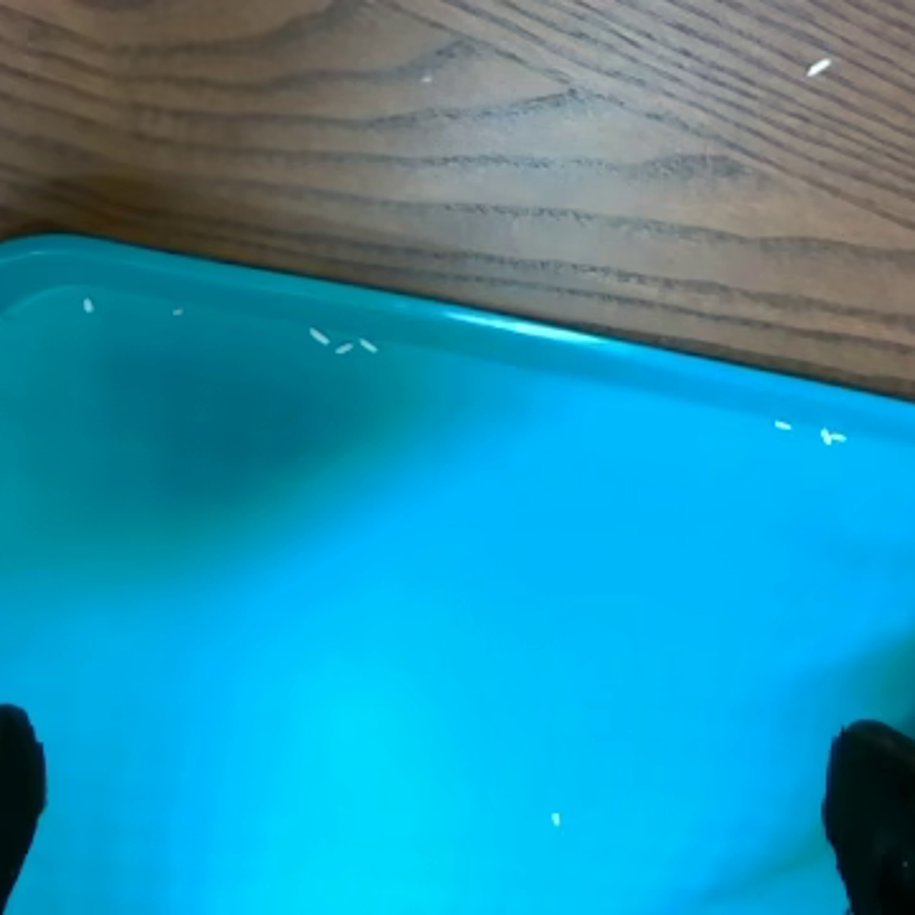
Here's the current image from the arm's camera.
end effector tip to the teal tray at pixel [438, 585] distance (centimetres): 17.5
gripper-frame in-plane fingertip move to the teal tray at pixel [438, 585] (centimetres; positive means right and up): [0.1, -8.4]
